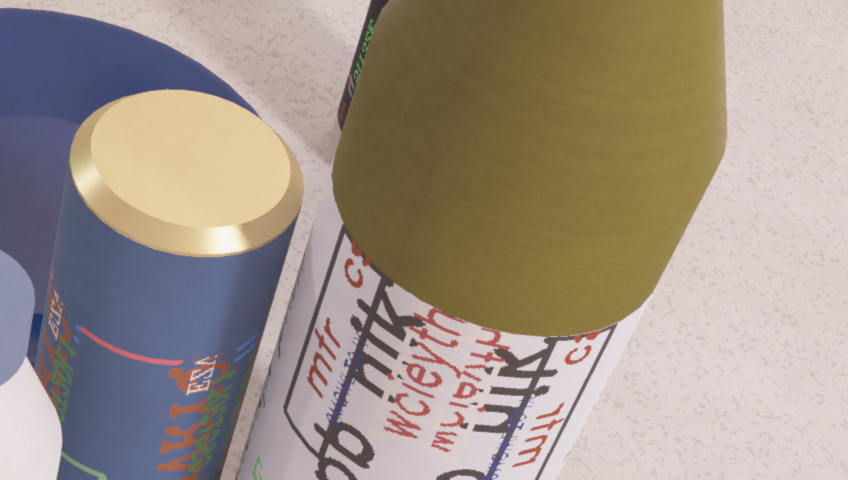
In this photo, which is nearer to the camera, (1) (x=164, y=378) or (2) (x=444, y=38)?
(2) (x=444, y=38)

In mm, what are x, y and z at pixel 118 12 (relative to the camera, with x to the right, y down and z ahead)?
(-113, -84, 621)

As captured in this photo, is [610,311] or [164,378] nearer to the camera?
[610,311]

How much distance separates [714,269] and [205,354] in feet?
0.882

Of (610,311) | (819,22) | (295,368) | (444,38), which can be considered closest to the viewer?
(444,38)

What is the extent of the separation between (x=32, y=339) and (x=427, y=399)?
0.169 m

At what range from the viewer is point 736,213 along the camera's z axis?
2.079ft

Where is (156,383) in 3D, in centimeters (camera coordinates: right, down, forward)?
(-6.2, 3.3, 39.1)

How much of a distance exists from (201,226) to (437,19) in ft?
0.251

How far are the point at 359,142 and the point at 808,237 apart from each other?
33.4cm

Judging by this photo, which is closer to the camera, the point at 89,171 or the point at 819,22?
the point at 89,171

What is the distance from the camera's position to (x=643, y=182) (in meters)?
0.320

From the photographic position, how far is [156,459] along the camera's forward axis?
41.2 cm

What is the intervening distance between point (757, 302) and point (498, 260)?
0.293 m

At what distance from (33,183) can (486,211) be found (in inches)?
10.26

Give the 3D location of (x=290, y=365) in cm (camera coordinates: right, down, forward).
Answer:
(-3.1, 2.9, 38.7)

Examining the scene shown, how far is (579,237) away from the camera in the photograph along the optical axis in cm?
32.3

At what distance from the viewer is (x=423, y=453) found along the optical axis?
369 millimetres

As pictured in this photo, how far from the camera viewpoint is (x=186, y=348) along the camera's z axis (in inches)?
15.13

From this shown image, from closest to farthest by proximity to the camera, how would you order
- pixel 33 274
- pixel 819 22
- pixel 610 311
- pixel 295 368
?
pixel 610 311 < pixel 295 368 < pixel 33 274 < pixel 819 22

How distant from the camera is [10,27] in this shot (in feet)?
1.869

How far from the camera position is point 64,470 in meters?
0.420

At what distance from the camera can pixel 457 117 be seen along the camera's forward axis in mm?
317
